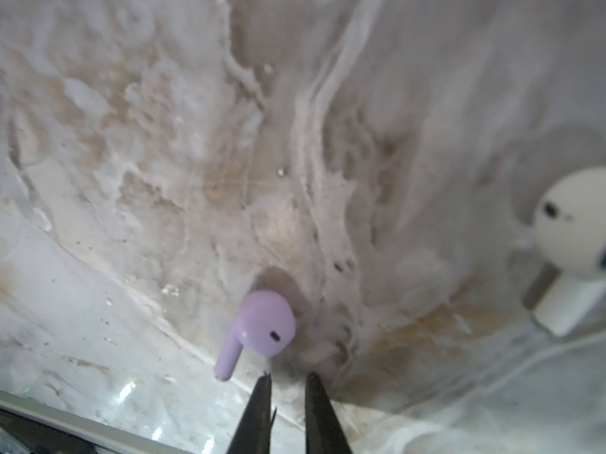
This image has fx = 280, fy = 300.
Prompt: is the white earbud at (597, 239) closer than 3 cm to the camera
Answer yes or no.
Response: No.

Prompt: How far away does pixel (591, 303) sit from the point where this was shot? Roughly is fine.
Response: 6 cm.

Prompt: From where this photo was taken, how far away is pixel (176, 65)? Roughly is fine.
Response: 6 cm.

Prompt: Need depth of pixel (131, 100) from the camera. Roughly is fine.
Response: 7 cm.

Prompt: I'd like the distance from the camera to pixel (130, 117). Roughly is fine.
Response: 7 cm.

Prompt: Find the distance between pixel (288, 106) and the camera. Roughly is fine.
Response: 6 cm.

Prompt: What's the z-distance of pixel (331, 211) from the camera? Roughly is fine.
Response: 6 cm.

